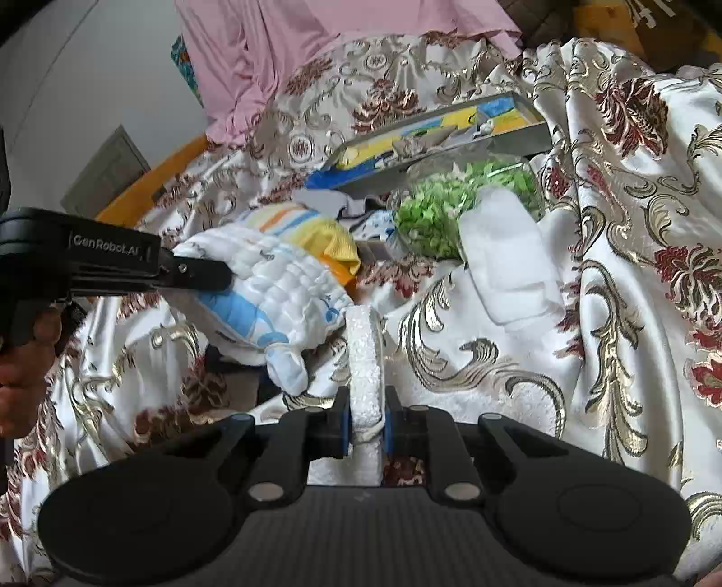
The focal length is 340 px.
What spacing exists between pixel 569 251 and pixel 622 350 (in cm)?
11.3

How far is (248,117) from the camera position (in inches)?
34.39

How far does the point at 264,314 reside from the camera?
192 millimetres

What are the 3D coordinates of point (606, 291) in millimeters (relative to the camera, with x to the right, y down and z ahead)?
(140, -13, 159)

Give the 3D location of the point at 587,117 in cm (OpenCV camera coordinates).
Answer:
(26.9, -23.7, 28.6)

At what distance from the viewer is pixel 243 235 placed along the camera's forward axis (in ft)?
0.67

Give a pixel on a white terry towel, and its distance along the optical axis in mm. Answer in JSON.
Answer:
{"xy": [363, 356], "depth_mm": 133}

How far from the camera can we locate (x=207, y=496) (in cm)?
5.0

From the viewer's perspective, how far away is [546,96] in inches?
14.18

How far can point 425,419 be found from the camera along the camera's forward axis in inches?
3.61

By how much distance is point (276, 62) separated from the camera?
0.92 m

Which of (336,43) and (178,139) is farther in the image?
(178,139)

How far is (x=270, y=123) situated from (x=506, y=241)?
2.430 feet

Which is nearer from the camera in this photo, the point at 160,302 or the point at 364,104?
the point at 160,302

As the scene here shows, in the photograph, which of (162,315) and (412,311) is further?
(162,315)

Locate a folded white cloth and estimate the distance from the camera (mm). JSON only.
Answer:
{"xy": [505, 257], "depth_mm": 219}

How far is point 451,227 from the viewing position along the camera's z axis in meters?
0.27

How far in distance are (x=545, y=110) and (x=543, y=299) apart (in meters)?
0.33

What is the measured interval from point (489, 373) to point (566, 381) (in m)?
0.04
